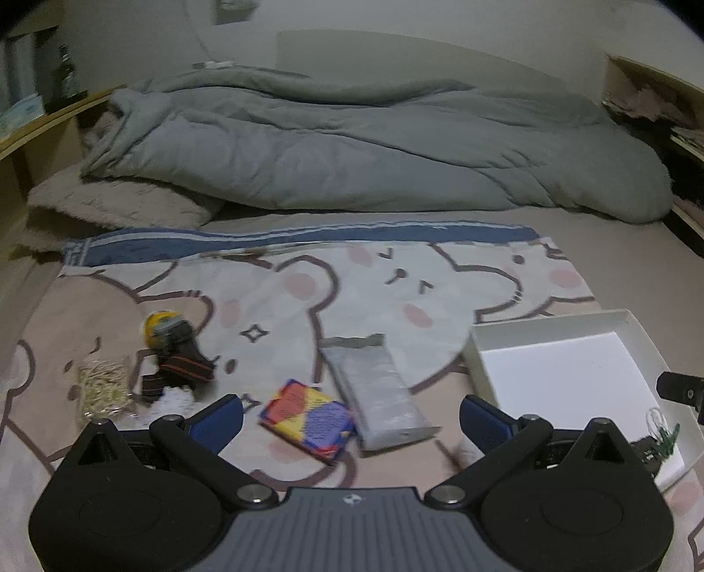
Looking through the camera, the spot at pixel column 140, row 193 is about 50.3 cm away.
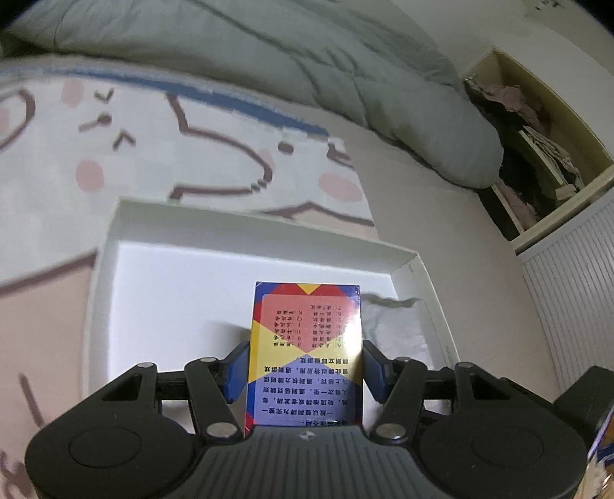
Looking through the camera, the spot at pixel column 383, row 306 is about 30.7 cm away.
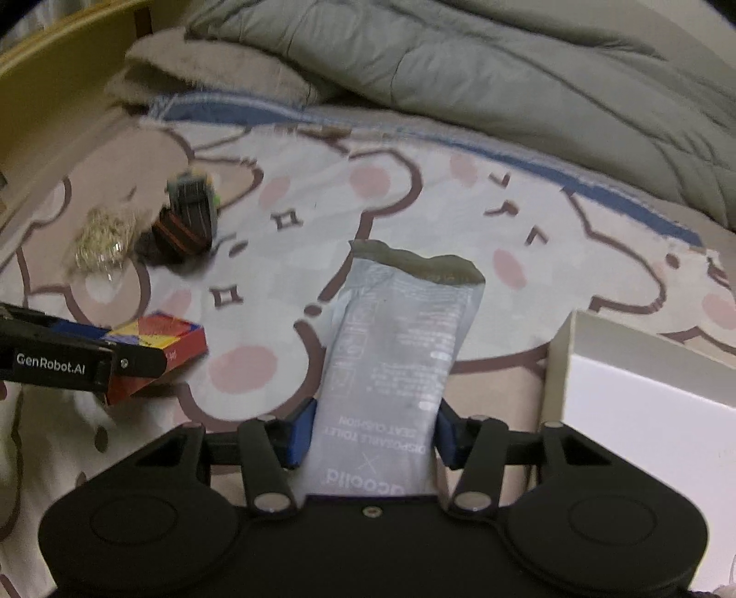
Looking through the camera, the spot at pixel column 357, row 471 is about 11.0 cm away.
